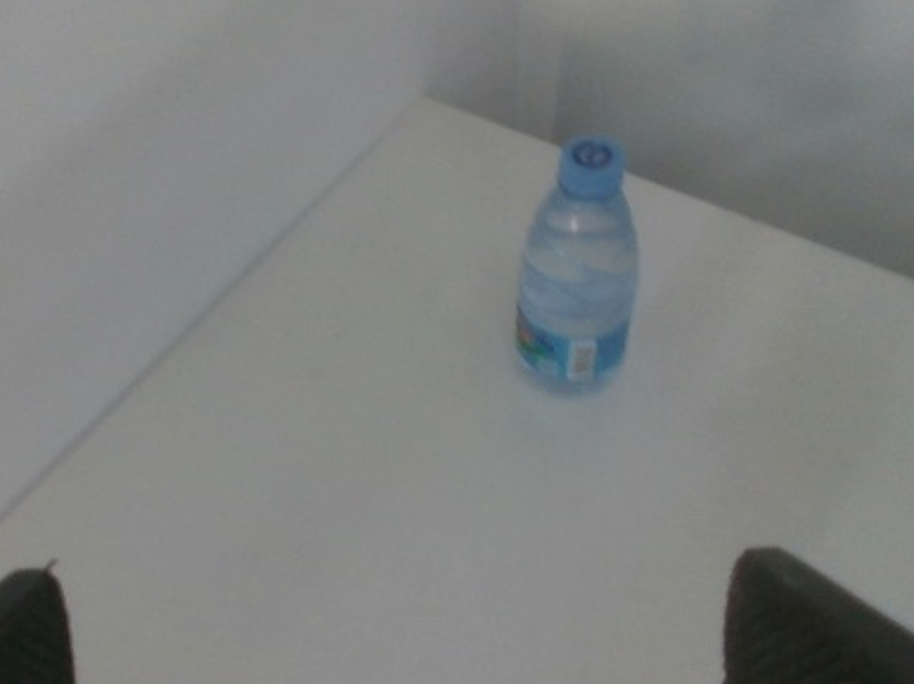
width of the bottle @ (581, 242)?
58 millimetres
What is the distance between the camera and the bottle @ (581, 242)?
540 millimetres
